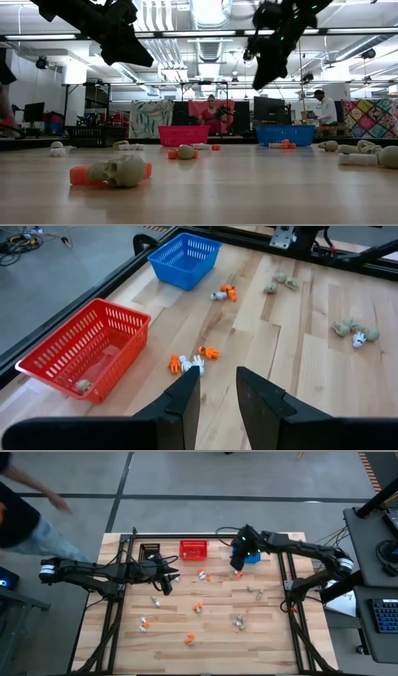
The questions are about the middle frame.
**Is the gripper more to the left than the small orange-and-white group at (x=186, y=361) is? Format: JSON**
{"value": false}

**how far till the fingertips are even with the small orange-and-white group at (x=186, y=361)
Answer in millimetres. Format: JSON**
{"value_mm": 195}

